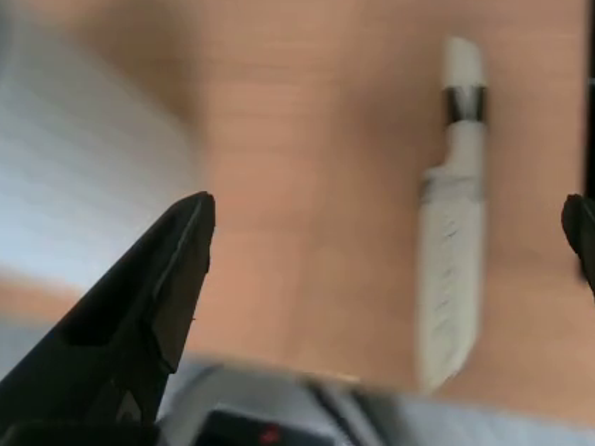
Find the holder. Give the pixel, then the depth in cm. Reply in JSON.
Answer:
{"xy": [34, 149], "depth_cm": 25.2}

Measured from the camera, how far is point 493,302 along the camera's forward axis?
1.021 feet

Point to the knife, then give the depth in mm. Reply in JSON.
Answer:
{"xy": [456, 248], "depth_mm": 314}

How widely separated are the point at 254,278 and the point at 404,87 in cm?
20.0

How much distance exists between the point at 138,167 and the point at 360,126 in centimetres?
17.3

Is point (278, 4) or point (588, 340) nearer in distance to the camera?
point (588, 340)

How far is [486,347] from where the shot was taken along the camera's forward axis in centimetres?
30.5

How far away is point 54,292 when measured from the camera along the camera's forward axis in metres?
0.421

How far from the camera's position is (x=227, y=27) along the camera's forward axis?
455 mm

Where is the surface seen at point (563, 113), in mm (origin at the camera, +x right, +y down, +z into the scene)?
(204, -84, 331)

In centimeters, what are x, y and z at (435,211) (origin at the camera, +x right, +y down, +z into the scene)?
(10.1, -0.8, 32.8)

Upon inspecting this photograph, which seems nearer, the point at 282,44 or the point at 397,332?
the point at 397,332

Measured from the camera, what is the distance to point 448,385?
12.06 inches

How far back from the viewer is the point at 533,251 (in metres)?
0.311

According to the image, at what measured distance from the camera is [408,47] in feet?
1.278

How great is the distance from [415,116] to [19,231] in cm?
27.9

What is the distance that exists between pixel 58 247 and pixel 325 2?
0.309 meters

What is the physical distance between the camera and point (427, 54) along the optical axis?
1.253 feet
